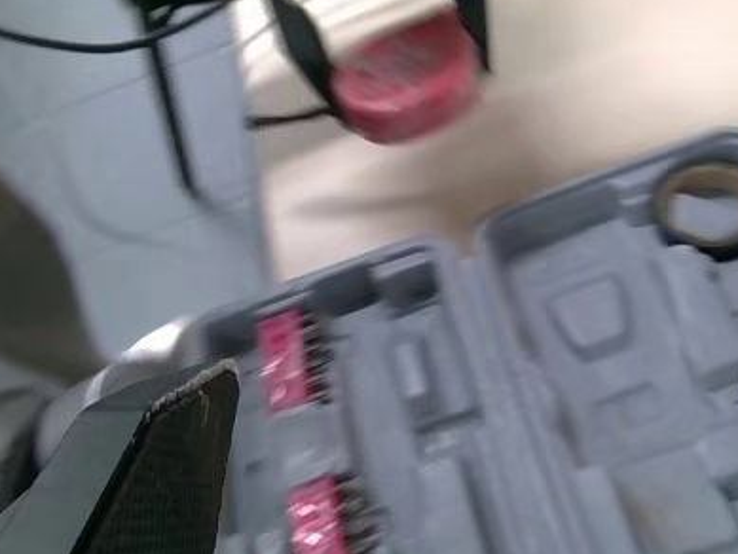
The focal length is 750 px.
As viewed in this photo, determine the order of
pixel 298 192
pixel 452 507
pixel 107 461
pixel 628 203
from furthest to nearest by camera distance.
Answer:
pixel 298 192 > pixel 628 203 > pixel 452 507 > pixel 107 461

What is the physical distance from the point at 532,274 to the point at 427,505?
10.2 centimetres

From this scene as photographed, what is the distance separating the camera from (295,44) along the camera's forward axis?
308mm

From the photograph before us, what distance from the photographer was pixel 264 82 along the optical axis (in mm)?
435

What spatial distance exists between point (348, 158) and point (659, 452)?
211 mm

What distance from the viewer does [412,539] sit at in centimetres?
24.7

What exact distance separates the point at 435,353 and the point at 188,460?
21.0 cm

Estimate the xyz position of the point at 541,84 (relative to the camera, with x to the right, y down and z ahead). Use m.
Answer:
(0.084, -0.094, 0.362)

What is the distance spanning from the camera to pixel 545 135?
34.3 centimetres

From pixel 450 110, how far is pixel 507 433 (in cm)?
12.1

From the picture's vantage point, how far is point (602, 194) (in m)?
0.298

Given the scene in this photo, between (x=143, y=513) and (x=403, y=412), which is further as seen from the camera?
(x=403, y=412)

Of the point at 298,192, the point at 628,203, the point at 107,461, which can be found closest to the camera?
the point at 107,461

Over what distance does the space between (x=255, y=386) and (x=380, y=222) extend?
0.094 metres

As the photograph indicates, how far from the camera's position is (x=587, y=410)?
257mm

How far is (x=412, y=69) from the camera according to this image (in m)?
0.288

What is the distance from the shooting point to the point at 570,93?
13.88 inches

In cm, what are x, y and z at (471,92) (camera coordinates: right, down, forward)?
(3.9, -6.9, 28.2)

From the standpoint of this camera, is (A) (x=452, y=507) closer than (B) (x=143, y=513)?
No

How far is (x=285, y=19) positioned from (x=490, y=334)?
0.498 feet

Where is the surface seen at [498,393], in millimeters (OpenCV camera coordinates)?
(46, 41, 258)

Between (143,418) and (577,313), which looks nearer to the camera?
(143,418)

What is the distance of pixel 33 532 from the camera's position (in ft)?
0.205
